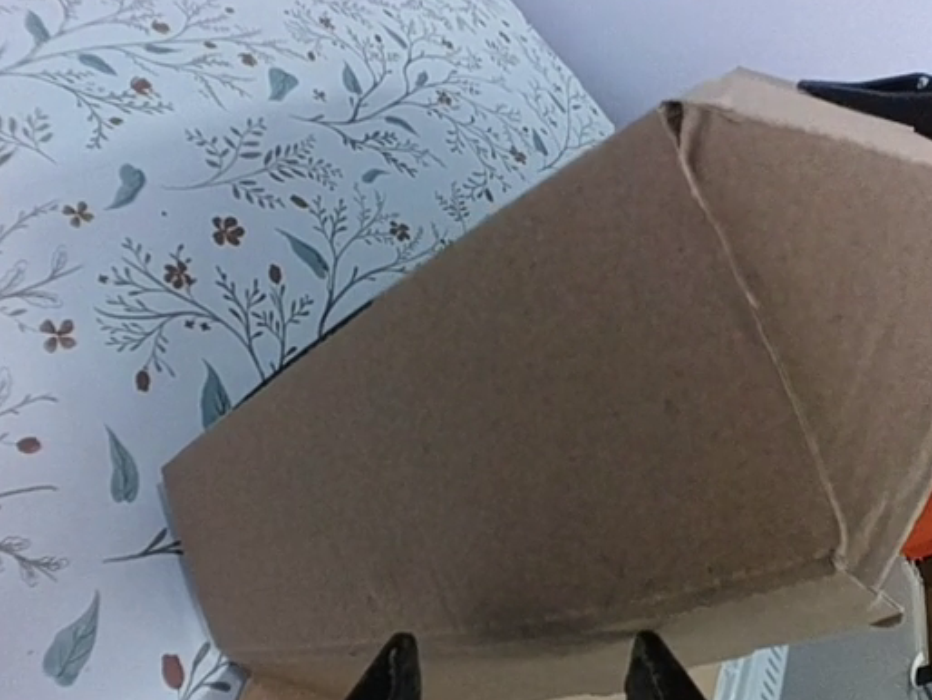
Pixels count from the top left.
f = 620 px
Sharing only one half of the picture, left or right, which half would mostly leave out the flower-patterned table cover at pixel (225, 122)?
right
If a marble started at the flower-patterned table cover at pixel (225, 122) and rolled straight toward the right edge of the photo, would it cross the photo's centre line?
yes
